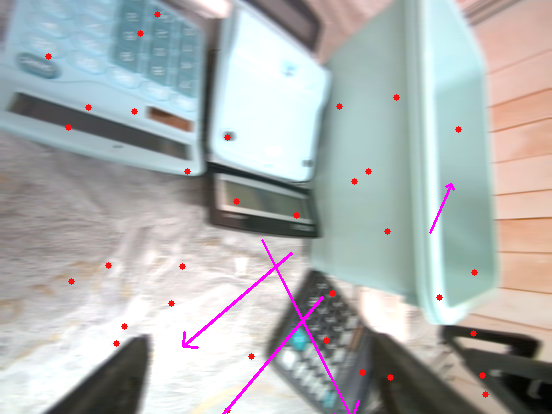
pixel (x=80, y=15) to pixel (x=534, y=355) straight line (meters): 0.46
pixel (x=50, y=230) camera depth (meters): 0.14
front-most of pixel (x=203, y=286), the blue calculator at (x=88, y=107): blue calculator at (x=88, y=107)
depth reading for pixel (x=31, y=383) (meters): 0.13
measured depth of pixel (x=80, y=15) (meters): 0.15
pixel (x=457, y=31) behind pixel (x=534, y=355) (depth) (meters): 0.04
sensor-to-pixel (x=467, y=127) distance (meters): 0.32
